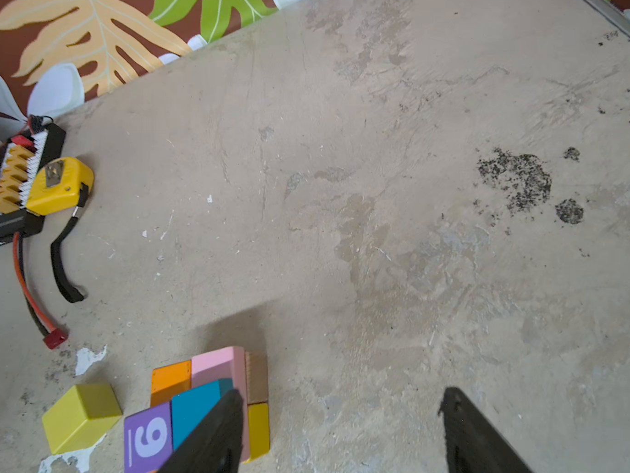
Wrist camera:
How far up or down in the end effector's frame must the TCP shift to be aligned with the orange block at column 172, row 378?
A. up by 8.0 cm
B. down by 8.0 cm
B
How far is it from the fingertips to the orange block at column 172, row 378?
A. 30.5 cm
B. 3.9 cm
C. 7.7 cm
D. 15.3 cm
D
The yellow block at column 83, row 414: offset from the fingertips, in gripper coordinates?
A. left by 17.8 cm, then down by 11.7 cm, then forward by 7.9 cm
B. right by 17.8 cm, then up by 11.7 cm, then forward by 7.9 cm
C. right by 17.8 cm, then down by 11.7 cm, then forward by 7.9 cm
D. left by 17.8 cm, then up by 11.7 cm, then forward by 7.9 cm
A
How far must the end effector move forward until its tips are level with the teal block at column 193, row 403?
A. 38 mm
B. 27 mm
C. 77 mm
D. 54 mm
D
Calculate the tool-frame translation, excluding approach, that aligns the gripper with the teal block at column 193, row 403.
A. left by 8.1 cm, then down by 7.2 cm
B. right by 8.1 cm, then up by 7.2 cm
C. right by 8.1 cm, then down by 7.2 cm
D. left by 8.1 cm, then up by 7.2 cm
A
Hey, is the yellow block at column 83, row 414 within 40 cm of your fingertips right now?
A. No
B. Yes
B
